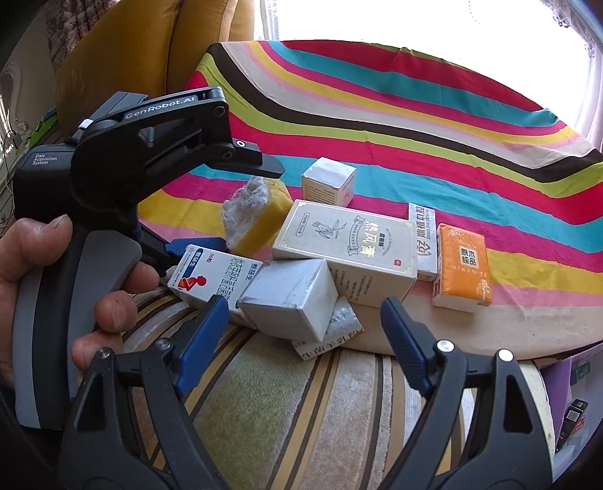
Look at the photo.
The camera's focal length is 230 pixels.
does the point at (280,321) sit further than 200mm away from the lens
no

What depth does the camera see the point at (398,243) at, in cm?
14.6cm

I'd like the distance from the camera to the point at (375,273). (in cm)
13.6cm

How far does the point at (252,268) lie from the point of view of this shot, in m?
0.153m

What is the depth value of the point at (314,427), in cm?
9.5cm

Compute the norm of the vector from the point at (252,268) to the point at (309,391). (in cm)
9.0cm

